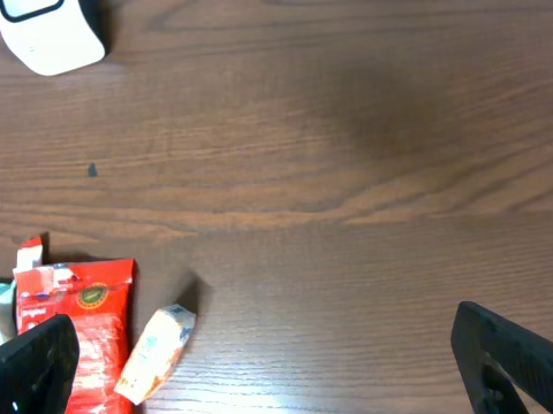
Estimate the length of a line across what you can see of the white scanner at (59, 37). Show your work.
Real size ≈ 9.6 cm
Endpoints: (2, 37), (101, 37)
Size in pixels = 101 - 2 = 99 px
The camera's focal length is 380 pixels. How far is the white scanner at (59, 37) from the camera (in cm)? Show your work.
Depth = focal length · real size / size in pixels = 380 · 9.6 / 99 = 36.8 cm
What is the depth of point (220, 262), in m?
0.358
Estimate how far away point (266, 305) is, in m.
0.344
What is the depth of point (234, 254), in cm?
35.7
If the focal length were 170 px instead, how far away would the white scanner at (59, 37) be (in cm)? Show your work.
Depth = focal length · real size / size in pixels = 170 · 9.6 / 99 = 16.5 cm
